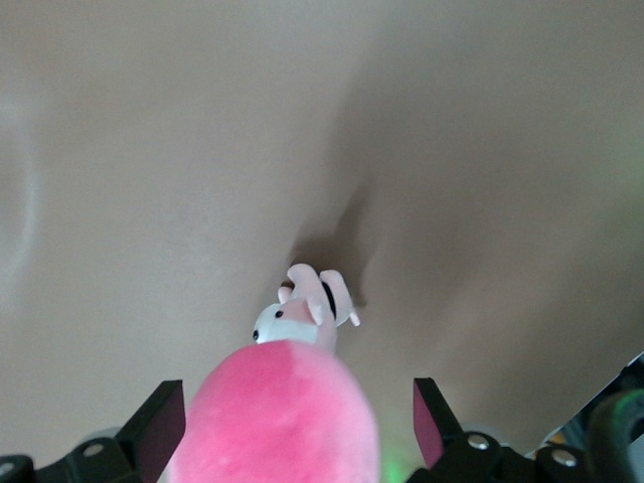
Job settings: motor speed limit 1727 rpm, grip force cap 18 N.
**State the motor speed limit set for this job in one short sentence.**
The motor speed limit is 1727 rpm.

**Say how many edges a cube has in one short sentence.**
A cube has 12 edges.

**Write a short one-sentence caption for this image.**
A fuzzy pink object and a little toy animal are seen from a gripper's point of view.

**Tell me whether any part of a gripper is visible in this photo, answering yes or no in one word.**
Yes

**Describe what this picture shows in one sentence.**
A bright pink fuzzy rounded object sits between two black gripper jaws, with a small pale pink and white toy animal just beyond it against a plain light surface.

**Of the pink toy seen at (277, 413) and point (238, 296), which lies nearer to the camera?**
the pink toy seen at (277, 413)

